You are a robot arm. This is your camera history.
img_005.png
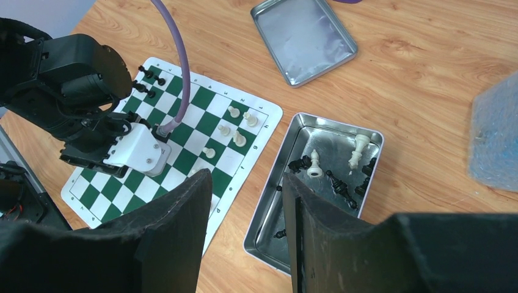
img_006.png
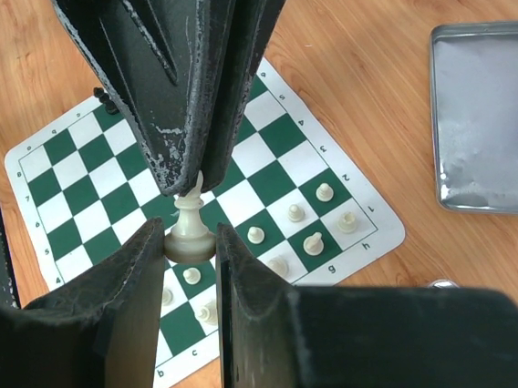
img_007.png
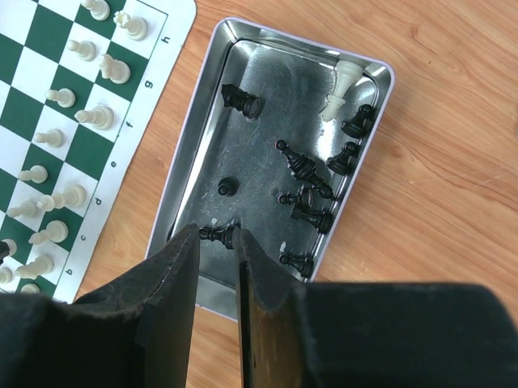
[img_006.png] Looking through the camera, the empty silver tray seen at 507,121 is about 38.9 cm away.
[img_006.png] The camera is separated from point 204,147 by 12.9 cm.
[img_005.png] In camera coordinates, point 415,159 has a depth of 32.8 cm.
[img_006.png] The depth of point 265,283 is 8.8 cm.
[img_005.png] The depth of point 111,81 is 25.7 cm.
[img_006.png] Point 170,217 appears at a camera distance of 40.2 cm.
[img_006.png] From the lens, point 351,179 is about 39.1 cm away.
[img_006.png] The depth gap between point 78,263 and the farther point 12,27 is 12.2 cm.
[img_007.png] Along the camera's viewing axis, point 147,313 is 6.4 cm out.
